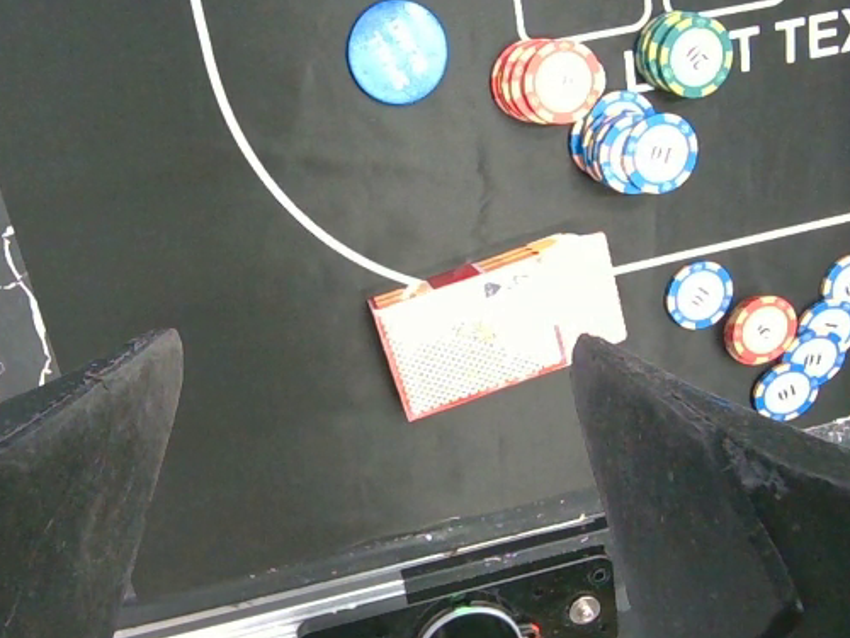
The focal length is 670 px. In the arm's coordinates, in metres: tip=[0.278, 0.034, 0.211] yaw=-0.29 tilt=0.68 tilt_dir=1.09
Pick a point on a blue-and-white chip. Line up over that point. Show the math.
Blue-and-white chip: at (699, 291)
Where the gripper would land: (318, 223)
Offset right in the image ≈ 0.216 m
Offset up in the image ≈ -0.041 m
Image right, in the arm's axes = (cos(yaw), sin(yaw)) = (cos(-0.29), sin(-0.29)) = (0.958, -0.286)
Image up, in the arm's axes = (-sin(yaw), cos(yaw)) = (0.286, 0.958)
Move = offset right * image right + offset up * image up = 0.216 * (0.958, -0.286) + (-0.041) * (0.286, 0.958) = (0.195, -0.101) m
New position = tip + move = (0.278, 0.034) + (0.195, -0.101) = (0.473, -0.067) m
Distance to move = sqrt(0.195^2 + (-0.101)^2) = 0.220 m
Already lined up (within 0.02 m)? 0.220 >= 0.02, so no
